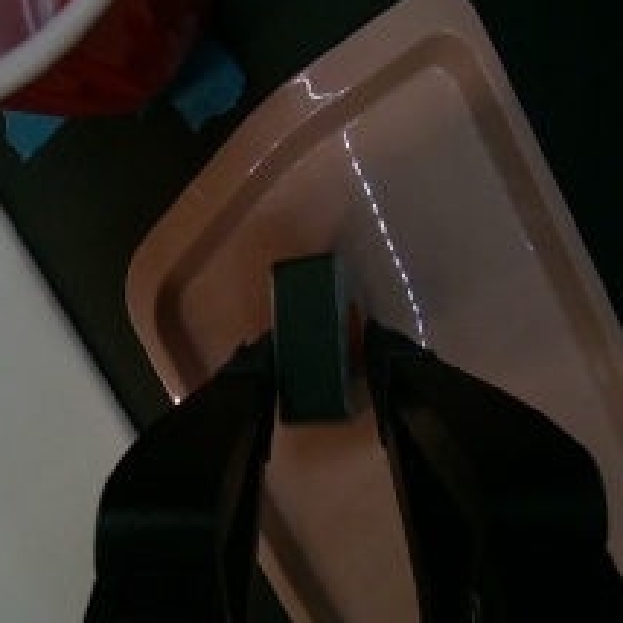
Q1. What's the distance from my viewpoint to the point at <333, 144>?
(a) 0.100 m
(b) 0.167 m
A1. b

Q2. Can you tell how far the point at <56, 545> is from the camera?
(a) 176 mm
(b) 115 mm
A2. a

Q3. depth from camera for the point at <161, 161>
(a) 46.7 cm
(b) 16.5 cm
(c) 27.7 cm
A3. b

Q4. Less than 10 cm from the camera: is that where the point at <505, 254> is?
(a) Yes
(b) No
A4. b

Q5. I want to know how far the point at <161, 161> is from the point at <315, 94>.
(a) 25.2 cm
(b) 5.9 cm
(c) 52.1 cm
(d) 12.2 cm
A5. b

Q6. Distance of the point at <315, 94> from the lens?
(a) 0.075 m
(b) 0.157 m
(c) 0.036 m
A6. b

